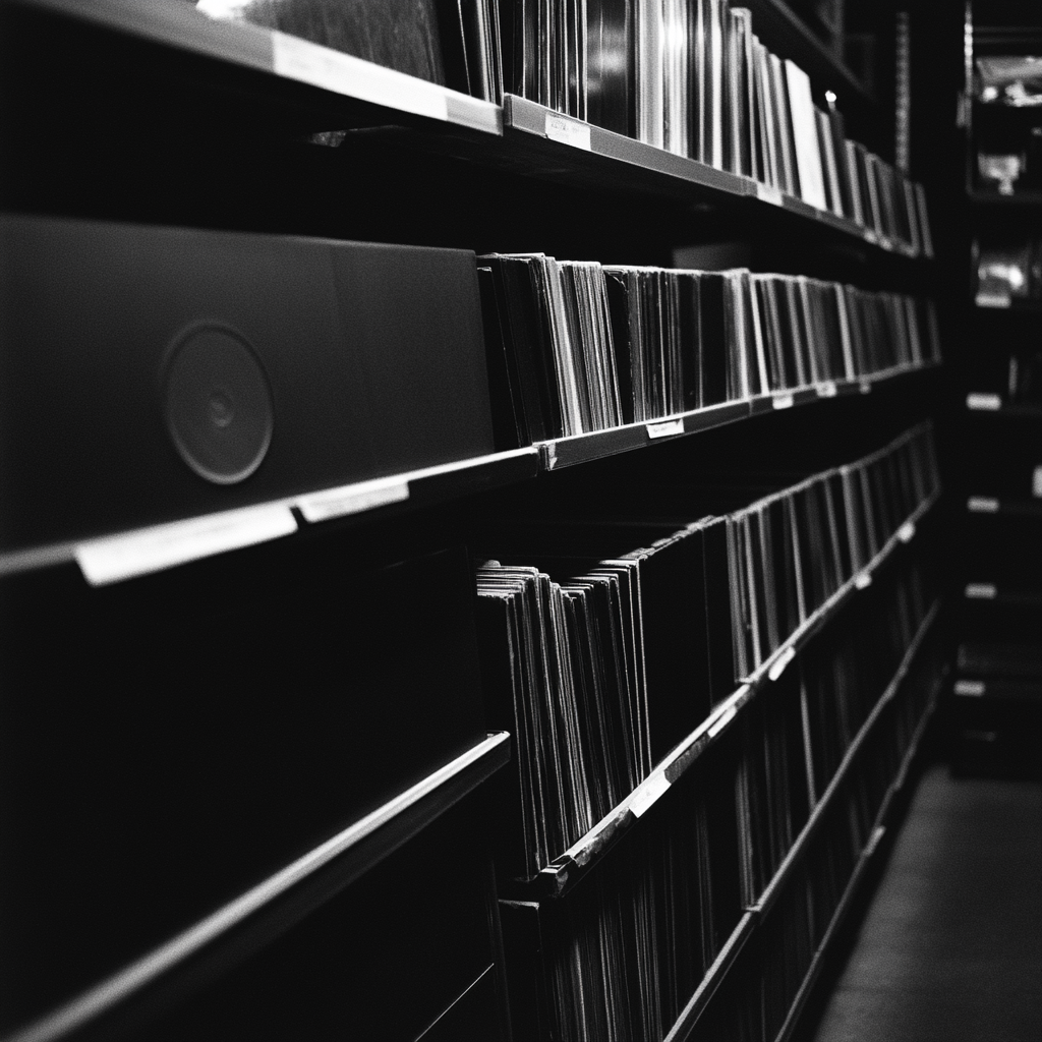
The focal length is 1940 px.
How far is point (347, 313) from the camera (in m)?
3.167
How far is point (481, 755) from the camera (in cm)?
350.9
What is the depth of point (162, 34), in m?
2.792
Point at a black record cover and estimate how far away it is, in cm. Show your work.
Location: (712, 337)
Endpoints: (710, 272), (714, 404)
Size in the image = √((714 − 710)² + (404 − 272)²) = 132 px
Real size ≈ 32.9 cm
Distance from the camera = focal length × real size ÷ size in the image = 1940 × 32.9 ÷ 132 = 483.5 cm
